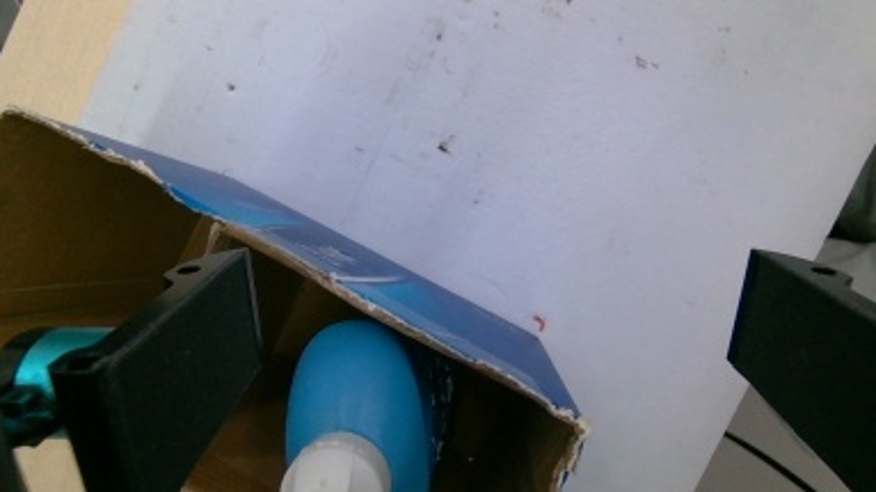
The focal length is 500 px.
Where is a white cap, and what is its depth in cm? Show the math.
Position in the image: (335, 490)
Opposite edges: (282, 481), (389, 481)
Size in the image = 389 − 282 = 107 px
True size ≈ 3.2 cm
Depth = focal length × true size / size in the image = 500 × 3.2 / 107 = 15.0 cm
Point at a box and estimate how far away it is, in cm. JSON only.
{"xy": [92, 211], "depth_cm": 25.0}
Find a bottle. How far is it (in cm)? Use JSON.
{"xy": [371, 383], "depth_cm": 17.7}
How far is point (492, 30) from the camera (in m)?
0.336
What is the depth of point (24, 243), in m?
0.222
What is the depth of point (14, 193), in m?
0.207
